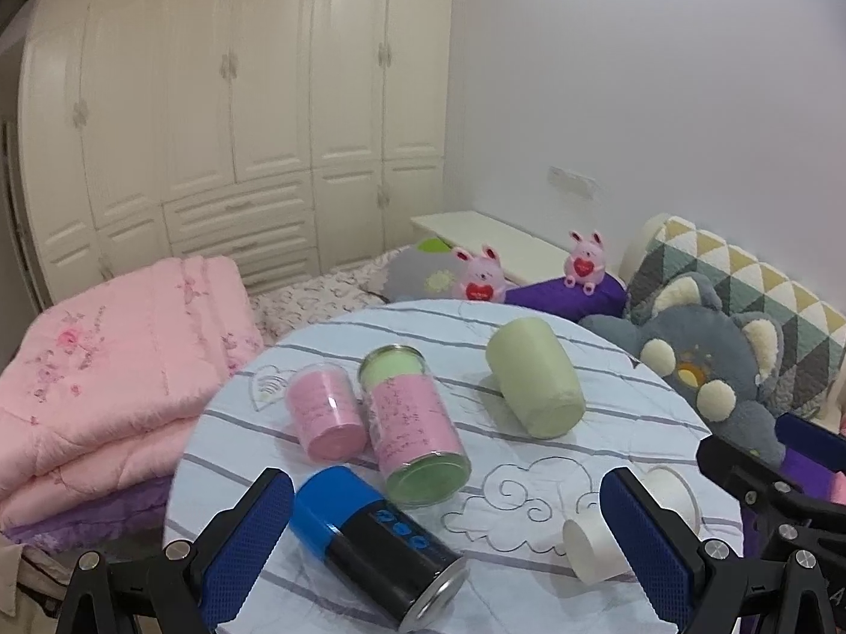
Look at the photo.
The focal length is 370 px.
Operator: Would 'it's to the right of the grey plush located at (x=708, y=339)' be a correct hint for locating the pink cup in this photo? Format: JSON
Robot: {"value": "no"}
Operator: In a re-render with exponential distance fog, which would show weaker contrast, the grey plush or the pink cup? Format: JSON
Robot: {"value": "the grey plush"}
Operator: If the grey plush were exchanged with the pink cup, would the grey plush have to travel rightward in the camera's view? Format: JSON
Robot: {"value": "no"}
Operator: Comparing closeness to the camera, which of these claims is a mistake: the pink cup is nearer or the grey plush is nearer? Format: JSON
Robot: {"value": "the grey plush is nearer"}
